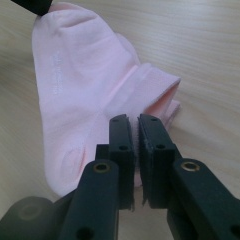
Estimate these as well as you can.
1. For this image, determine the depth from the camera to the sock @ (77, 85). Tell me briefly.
Around 6.4 in.
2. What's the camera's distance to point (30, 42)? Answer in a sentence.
It's 11.2 in away.
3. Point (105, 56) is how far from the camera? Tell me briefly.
Roughly 6.8 in from the viewpoint.
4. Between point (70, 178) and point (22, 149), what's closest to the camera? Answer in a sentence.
Point (70, 178) is closer.
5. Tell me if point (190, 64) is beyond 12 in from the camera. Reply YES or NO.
NO
